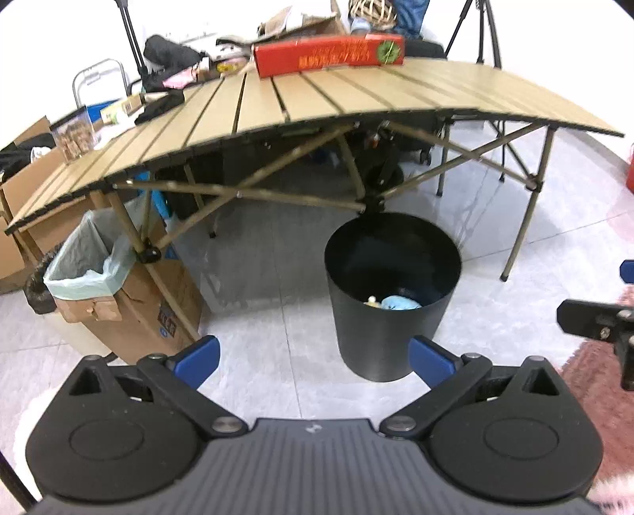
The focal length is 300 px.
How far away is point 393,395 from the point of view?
21.64 inches

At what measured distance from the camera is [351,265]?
57.5 cm

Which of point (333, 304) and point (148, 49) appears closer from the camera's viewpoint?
point (333, 304)

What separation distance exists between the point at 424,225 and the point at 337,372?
0.35 metres

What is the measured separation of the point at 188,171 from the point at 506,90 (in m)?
0.84

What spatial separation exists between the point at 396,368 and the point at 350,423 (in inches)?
20.07

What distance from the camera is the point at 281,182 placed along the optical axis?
1.17 m

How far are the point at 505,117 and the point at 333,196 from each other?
30.98 inches

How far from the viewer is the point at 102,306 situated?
0.42 m

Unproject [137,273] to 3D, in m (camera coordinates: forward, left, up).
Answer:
(0.470, 0.324, -0.014)

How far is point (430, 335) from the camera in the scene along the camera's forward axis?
471mm

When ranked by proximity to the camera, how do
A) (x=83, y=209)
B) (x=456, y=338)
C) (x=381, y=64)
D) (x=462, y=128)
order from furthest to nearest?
(x=462, y=128), (x=83, y=209), (x=456, y=338), (x=381, y=64)

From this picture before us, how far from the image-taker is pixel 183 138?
0.31 metres

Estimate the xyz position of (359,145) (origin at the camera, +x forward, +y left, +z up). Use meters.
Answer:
(1.113, -0.179, 0.484)

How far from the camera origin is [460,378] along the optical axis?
0.08m

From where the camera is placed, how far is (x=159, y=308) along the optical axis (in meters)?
0.54

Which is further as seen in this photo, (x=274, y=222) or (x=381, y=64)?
(x=274, y=222)

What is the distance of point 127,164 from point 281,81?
0.34 meters

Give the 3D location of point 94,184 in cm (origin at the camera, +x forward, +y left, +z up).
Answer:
(28.2, 27.5, 10.1)

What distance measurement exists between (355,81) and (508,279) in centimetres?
65.8

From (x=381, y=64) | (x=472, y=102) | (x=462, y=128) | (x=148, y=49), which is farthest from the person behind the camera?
(x=462, y=128)

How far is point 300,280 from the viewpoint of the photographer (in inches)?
31.52

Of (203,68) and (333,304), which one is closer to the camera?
(333,304)
